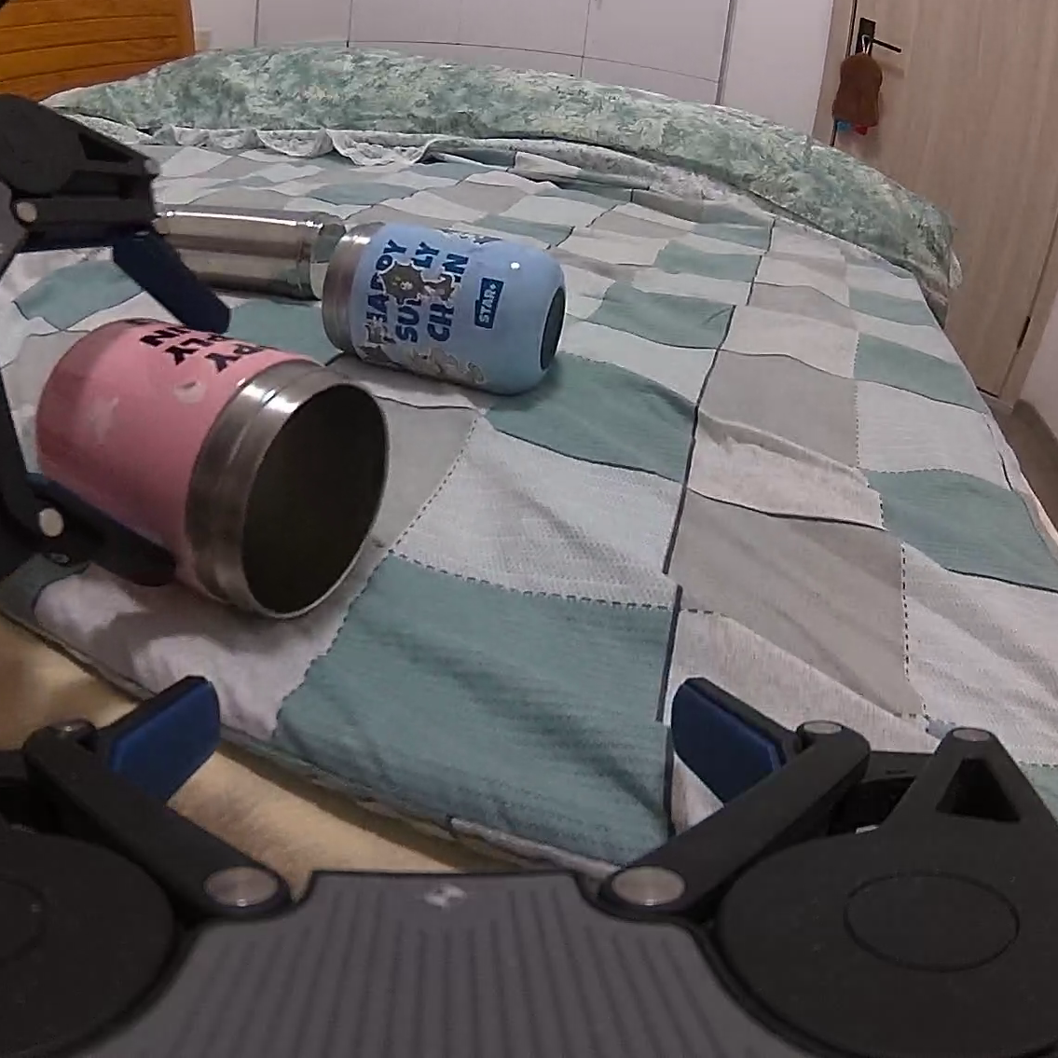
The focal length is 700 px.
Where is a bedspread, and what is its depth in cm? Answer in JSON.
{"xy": [772, 453], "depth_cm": 32.4}
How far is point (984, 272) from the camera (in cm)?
156.9
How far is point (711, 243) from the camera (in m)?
0.694
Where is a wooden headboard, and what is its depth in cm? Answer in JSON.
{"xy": [93, 22], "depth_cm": 141.4}
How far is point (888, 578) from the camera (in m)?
0.233
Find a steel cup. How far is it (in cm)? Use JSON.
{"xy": [252, 249], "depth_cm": 44.9}
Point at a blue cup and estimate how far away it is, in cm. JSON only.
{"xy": [446, 308], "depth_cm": 32.7}
